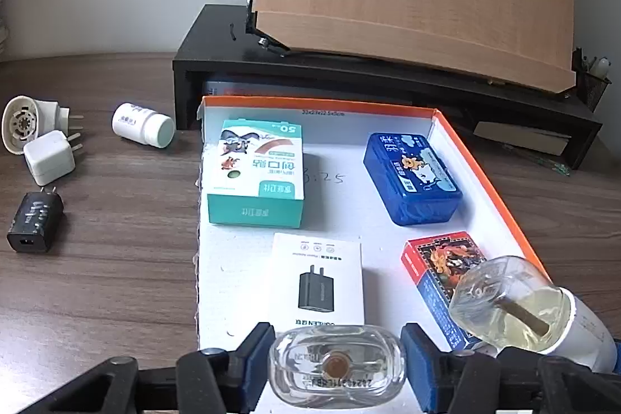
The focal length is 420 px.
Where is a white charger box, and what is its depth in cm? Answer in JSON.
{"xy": [317, 273], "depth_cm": 25.7}
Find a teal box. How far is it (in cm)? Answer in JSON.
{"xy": [254, 184], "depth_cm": 29.7}
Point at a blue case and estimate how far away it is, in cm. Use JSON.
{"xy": [413, 182], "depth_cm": 33.2}
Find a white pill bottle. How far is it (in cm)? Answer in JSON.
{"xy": [139, 123], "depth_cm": 33.9}
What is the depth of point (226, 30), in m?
0.40
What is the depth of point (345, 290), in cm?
25.2
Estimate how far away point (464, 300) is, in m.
0.18
